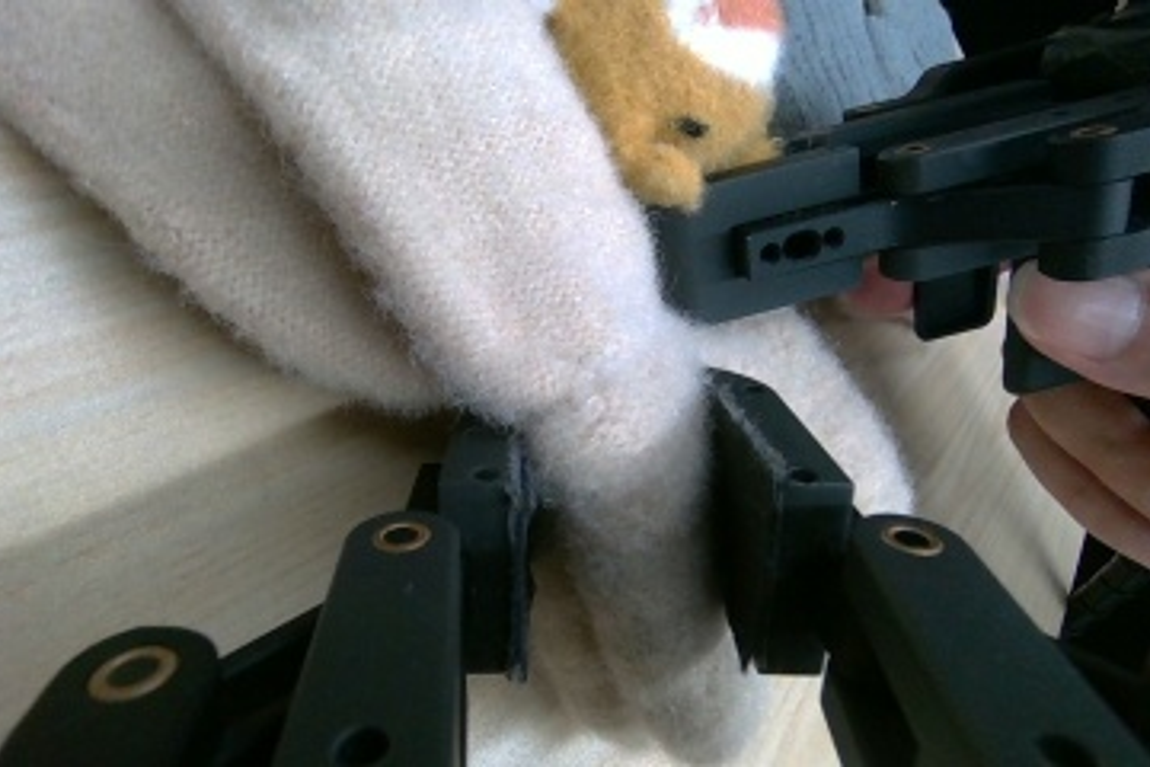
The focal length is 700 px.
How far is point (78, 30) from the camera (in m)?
0.085
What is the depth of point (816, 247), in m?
0.110
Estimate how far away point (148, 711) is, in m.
0.049
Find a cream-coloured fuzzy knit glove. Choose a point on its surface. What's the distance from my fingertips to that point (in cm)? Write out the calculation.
Where the fingertips would meet: at (612, 429), depth ≈ 11.4 cm
Cream-coloured fuzzy knit glove: at (343, 158), depth ≈ 8.3 cm
Ahead = object depth − fingertip depth = 8.3 − 11.4 = -3.1 cm
Right of the fingertips ≈ -3.5 cm
Down from the fingertips ≈ -3.4 cm
Total distance = √(ahead² + right² + down²) = √((-3.1)² + (-3.5)² + (-3.4)²) = 5.8 cm
